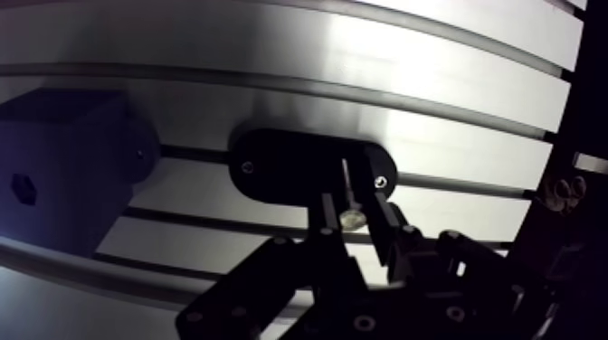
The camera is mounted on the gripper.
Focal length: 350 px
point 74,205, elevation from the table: 0.07 m
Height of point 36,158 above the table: 0.07 m
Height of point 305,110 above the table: 0.00 m
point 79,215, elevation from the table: 0.07 m
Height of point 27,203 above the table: 0.07 m
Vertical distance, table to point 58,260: 0.00 m
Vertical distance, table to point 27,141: 0.07 m
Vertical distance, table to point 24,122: 0.07 m
